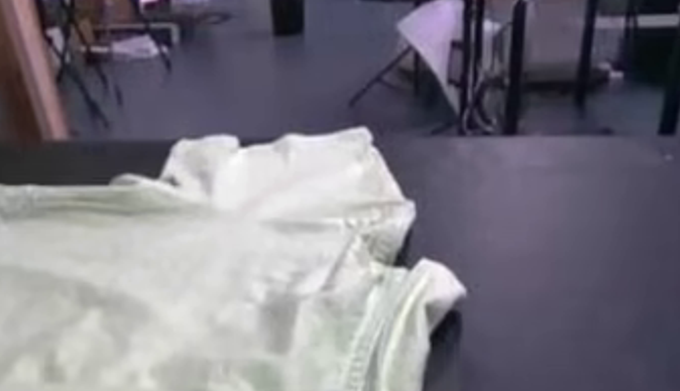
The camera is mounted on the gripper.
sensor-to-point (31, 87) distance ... 1077 millimeters
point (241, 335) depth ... 301 millimeters
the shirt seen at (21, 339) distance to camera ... 307 millimeters
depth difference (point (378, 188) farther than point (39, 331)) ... 139 millimeters
